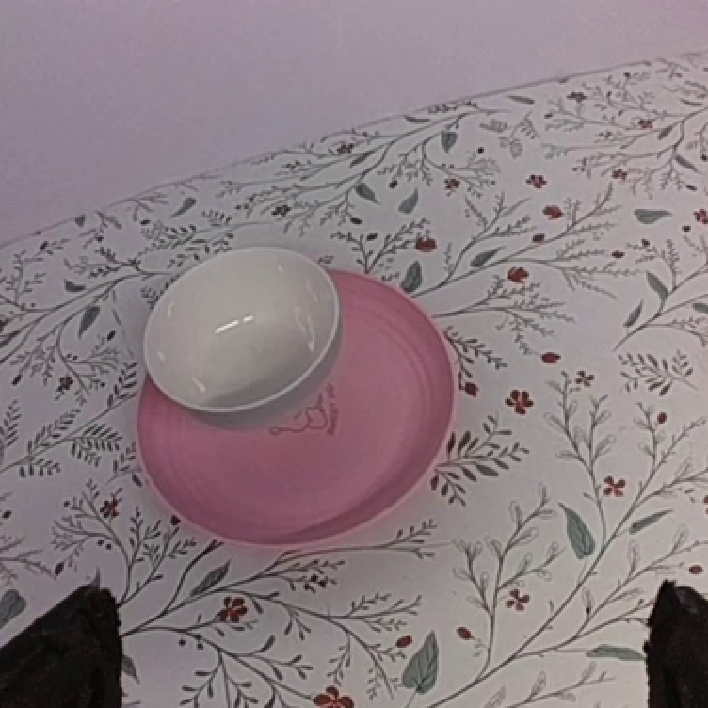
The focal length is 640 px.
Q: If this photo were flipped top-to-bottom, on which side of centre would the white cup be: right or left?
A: left
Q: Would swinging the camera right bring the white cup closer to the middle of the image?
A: no
